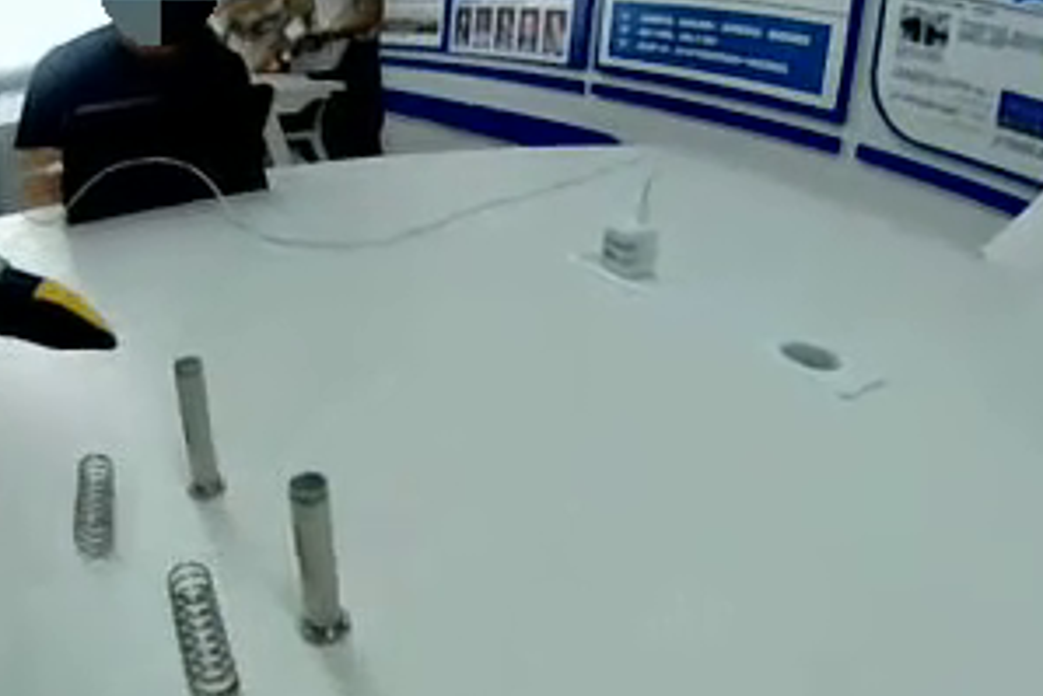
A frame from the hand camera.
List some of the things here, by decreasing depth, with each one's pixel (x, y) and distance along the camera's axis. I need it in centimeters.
white power adapter: [631, 246]; 53.9 cm
metal coil spring: [96, 473]; 26.3 cm
metal pin: [190, 379]; 25.4 cm
metal pin: [323, 617]; 21.7 cm

